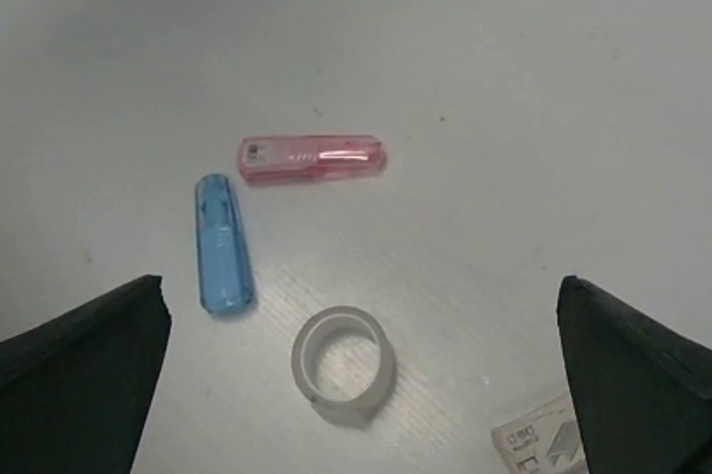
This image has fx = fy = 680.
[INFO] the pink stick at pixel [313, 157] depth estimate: 39 cm
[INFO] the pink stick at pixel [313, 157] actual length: 9 cm
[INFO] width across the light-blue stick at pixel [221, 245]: 3 cm
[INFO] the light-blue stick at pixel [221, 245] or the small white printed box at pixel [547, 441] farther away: The light-blue stick
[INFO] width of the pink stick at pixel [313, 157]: 3 cm
